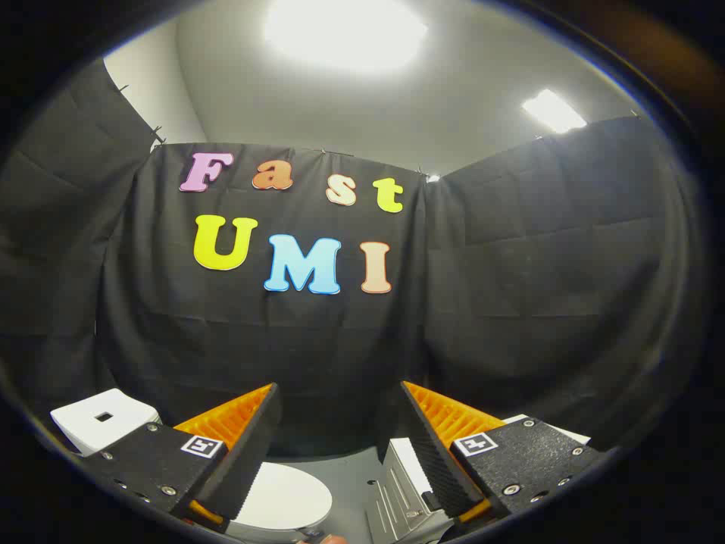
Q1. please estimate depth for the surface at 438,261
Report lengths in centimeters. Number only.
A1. 126.0

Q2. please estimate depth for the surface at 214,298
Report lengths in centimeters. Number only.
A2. 100.8

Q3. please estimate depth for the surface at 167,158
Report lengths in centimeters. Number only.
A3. 109.2

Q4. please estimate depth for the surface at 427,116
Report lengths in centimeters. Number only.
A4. 224.6

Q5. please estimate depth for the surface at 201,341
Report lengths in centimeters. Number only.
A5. 93.3

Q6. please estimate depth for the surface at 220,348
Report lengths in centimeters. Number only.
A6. 95.5

